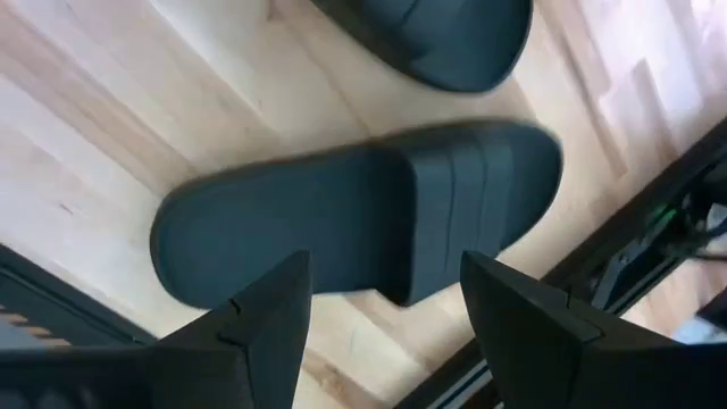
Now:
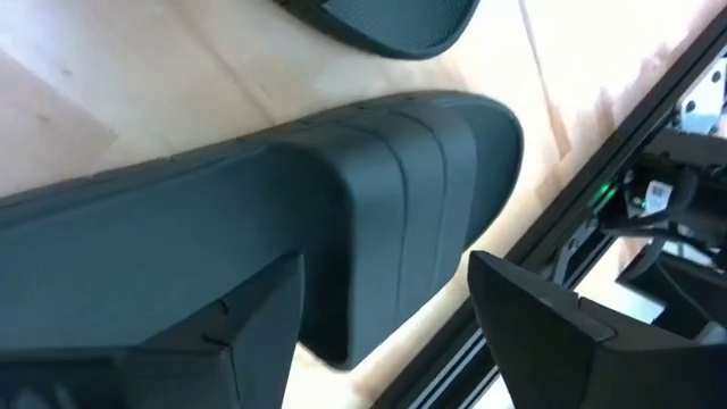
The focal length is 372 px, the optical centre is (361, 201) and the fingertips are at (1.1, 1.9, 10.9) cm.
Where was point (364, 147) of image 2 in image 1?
[429, 151]
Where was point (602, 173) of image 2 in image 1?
[659, 194]
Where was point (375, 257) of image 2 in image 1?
[429, 235]
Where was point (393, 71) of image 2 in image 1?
[459, 103]
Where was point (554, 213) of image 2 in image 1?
[608, 229]
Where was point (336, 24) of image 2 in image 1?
[419, 72]
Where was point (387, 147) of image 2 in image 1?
[445, 151]
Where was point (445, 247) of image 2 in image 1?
[483, 243]
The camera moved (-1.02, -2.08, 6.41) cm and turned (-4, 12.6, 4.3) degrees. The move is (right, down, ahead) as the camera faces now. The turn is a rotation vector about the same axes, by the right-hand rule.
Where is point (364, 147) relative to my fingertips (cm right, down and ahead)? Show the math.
In image 1: (429, 151)
Lens distortion: small
Without the rotation = (429, 151) rotated by (4, -12.6, -4.3) degrees = (342, 123)
Parallax in y = 123 - 147 = -24 px
Pixels from centre = 123 - 201 = -78 px
Depth = (focal length × move down - pixels from centre × move ahead) / parallax = (372 × (-2.08) - (-78) × 6.41) / (-24) = (-773.76 - (-499.98)) / (-24) = -273.78 / (-24) = 11.4 cm
Right of the camera = (x - centre x) × depth / focal length = (364 - 361) × 11.4 / 372 = 0.1 cm
Down from the camera = (y - centre y) × depth / focal length = (147 - 201) × 11.4 / 372 = -1.7 cm
From the fingertips = (right, down, depth) - fingertips = (0.1, -1.7, 11.4) - (1.1, 1.9, 10.9) = (-1.0, -3.6, 0.5) cm
Between the fingers? no
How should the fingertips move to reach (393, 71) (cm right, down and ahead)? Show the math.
In image 1: (459, 103)
Lens distortion: small
Without the rotation = (459, 103) rotated by (4, -12.6, -4.3) degrees = (368, 74)
Parallax in x = 368 - 393 = -25 px
Pixels from centre = 368 - 361 = 7 px
Depth = (focal length × move right - pixels from centre × move ahead) / parallax = (372 × (-1.02) - 7 × 6.41) / (-25) = (-379.44 - 44.87) / (-25) = -424.31 / (-25) = 17.0 cm
Right of the camera = (x - centre x) × depth / focal length = (393 - 361) × 17.0 / 372 = 1.5 cm
Down from the camera = (y - centre y) × depth / focal length = (71 - 201) × 17.0 / 372 = -5.9 cm
From the fingertips = (right, down, depth) - fingertips = (1.5, -5.9, 17.0) - (1.1, 1.9, 10.9) = (0.4, -7.8, 6.1) cm
Between the fingers? no
